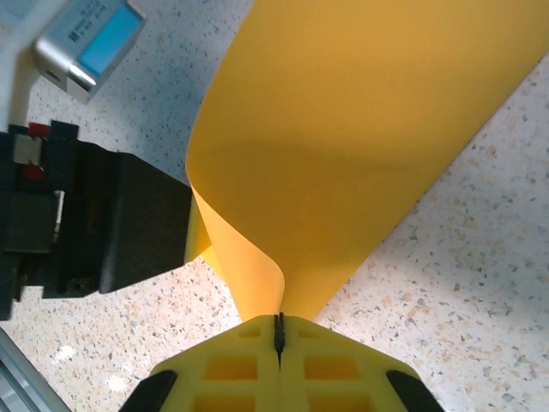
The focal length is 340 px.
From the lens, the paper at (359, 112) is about 14.9 centimeters away.
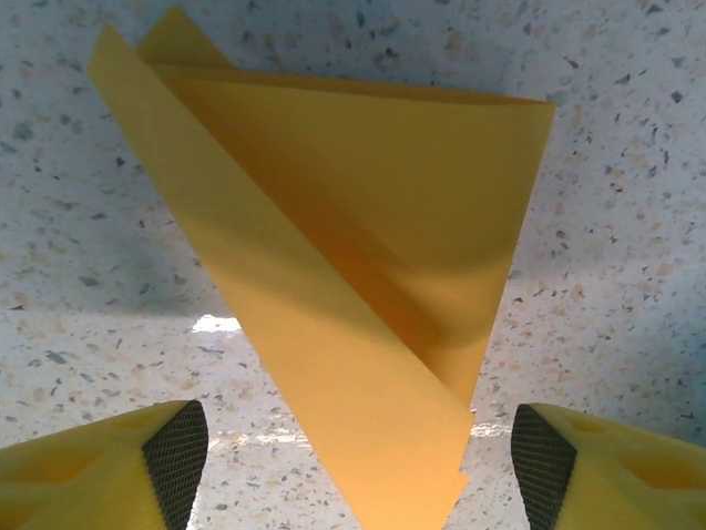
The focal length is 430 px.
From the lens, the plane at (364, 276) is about 10.3 centimeters away.
